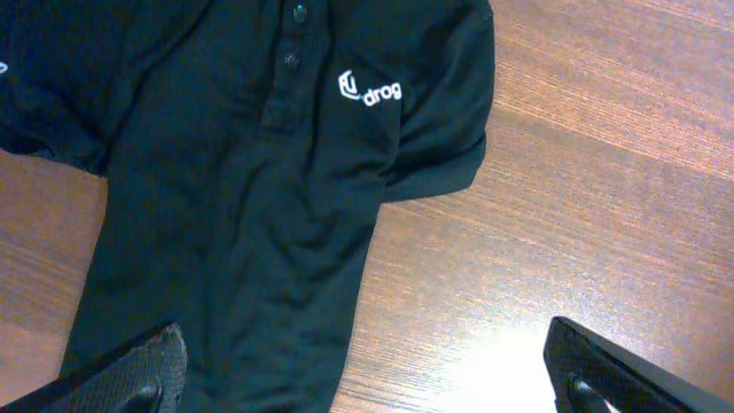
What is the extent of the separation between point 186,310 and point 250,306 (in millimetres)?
50

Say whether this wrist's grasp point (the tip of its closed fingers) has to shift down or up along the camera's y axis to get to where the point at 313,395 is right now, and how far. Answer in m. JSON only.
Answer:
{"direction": "down", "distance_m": 0.121}

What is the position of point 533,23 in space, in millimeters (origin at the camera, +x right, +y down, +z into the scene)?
(138, -152, 306)

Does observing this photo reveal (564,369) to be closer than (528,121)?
Yes

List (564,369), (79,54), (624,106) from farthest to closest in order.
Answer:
(624,106) > (79,54) > (564,369)

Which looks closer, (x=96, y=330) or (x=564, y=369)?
(x=564, y=369)

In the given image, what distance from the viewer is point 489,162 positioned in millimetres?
309

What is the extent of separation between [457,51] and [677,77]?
0.20 meters

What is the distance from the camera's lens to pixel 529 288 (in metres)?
0.32

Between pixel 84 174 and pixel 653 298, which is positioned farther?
pixel 653 298

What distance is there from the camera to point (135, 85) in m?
0.28

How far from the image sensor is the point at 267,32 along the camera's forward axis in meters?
0.28

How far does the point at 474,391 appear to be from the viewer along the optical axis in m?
0.32

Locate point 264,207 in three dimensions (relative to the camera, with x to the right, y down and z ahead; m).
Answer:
(-0.080, 0.000, 0.290)

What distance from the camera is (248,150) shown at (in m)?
0.28

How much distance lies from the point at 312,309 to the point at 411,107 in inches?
6.94

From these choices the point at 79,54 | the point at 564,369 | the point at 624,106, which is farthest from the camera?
the point at 624,106

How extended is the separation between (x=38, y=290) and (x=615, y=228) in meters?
0.48

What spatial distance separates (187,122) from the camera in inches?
11.06

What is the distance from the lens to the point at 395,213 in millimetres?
306

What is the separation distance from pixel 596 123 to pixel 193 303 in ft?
1.19

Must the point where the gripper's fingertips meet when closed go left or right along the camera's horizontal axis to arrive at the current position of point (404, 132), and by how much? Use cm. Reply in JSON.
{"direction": "right", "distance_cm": 2.9}

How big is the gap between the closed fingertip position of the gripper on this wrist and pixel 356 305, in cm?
21.6

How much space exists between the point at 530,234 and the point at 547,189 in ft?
0.13

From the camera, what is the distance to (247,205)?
28.9 centimetres

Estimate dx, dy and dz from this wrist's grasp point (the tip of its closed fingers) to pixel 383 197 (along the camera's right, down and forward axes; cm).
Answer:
(1.4, -4.1, 20.1)

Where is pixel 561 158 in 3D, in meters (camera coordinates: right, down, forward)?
(0.164, -0.041, 0.313)
